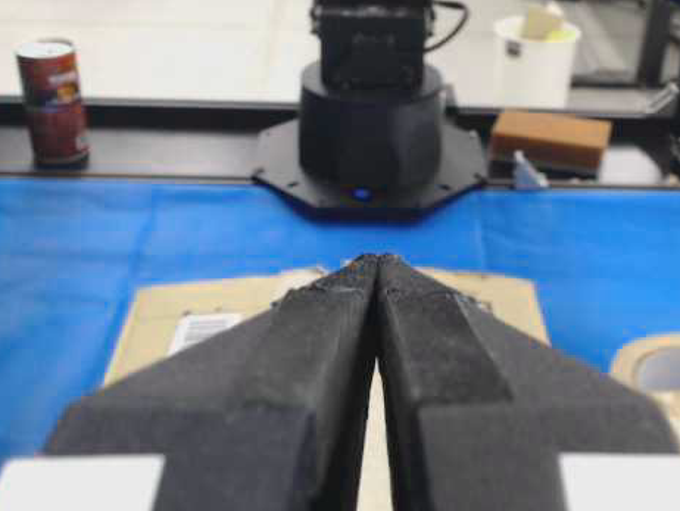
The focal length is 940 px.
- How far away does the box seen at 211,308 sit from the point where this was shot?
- The depth of the box seen at 211,308 is 46.2 centimetres.
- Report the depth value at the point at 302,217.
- Looking through the camera, the point at 302,217 is about 73.3 centimetres away.
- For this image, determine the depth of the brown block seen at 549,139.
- From where the picture was taken, the brown block seen at 549,139 is about 80.7 centimetres away.
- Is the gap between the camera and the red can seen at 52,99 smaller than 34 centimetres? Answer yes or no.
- No.
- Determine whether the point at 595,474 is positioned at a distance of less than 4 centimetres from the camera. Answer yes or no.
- No.
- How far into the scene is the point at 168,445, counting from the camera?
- Measured from the camera, the point at 168,445 is 7.0 centimetres away.
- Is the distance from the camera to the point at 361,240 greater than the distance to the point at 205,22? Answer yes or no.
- No.
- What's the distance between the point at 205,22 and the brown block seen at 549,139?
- The vector from the point at 205,22 to the brown block seen at 549,139 has a length of 265.1 centimetres.
